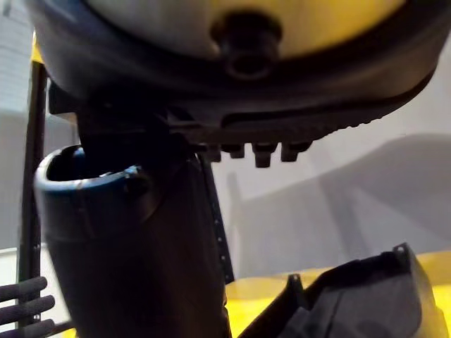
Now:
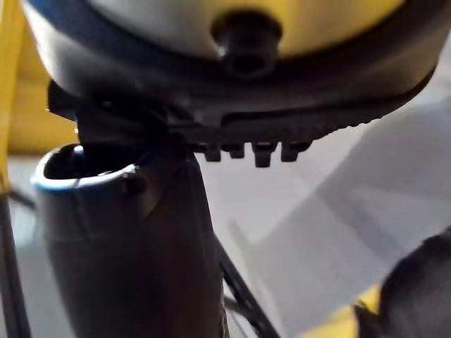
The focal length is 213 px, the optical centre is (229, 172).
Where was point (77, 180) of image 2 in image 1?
on the gripper
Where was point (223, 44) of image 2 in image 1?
on the gripper
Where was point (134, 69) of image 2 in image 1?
on the gripper
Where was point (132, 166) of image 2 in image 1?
on the gripper
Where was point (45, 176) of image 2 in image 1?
on the gripper
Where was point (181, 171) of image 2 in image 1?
on the gripper
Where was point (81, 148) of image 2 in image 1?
on the gripper
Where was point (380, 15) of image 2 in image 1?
on the gripper
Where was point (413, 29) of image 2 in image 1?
on the gripper
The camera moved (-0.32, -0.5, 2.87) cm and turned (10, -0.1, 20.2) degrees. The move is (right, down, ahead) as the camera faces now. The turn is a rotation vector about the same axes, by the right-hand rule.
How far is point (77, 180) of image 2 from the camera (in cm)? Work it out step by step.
Same point in image 1: it moves with the camera, so can't triangulate
Depth by eye ≈ 5.0 cm
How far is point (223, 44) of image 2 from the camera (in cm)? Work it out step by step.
Same point in image 1: it moves with the camera, so can't triangulate
Depth by eye ≈ 4.5 cm
